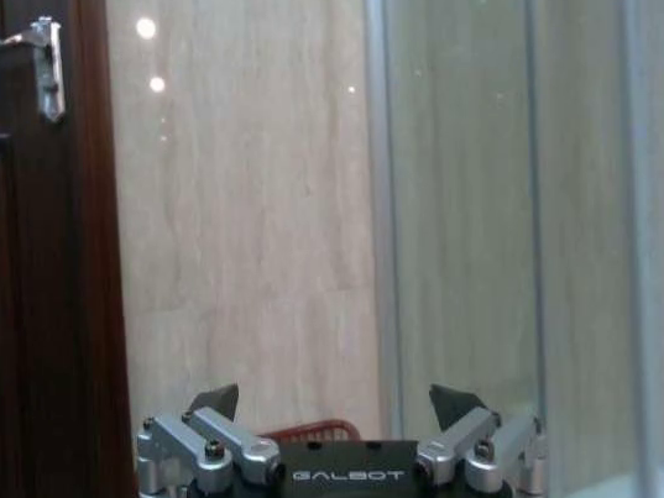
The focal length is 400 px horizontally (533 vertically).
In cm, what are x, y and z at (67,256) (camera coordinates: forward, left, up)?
(71.8, 48.5, -1.0)

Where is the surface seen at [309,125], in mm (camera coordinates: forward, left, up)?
(813, 45, 185)

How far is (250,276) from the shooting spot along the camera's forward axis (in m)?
0.768

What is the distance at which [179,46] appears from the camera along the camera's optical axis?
2.416ft

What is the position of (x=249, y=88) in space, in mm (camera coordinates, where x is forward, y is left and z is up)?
(776, 159, 231)

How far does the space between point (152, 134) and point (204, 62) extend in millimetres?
140

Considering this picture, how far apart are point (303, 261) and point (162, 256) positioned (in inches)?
10.38

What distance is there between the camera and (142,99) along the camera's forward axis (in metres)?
0.713

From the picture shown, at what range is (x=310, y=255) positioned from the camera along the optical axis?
2.648 feet

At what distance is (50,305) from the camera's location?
0.707m

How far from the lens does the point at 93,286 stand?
661 millimetres

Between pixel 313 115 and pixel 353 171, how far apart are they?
11.6 centimetres

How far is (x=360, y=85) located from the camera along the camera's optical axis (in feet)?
2.784

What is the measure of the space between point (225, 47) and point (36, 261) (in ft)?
1.485

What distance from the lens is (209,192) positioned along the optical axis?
2.448 ft

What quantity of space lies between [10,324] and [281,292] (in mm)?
484

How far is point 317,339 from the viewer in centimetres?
80.7

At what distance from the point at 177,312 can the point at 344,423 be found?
357mm
